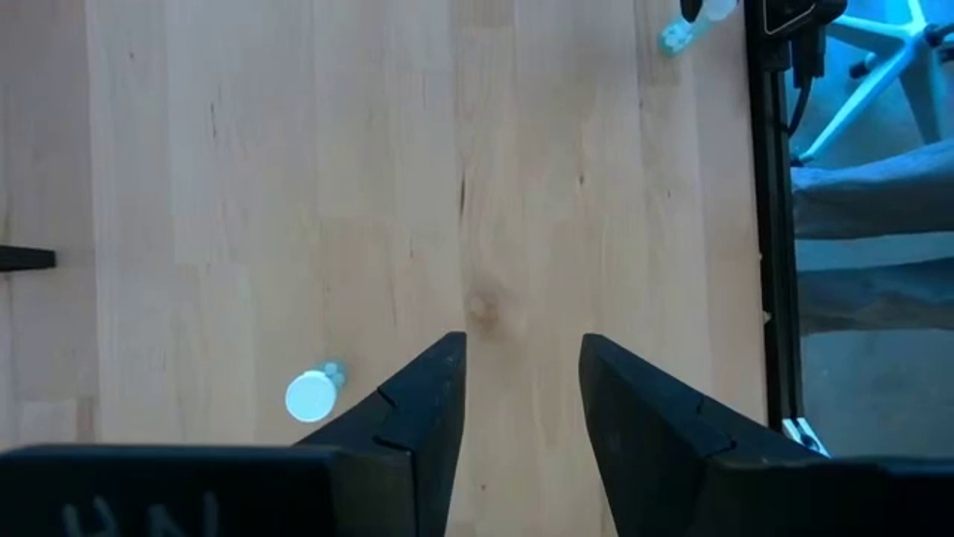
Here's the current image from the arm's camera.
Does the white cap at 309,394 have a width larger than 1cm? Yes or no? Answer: yes
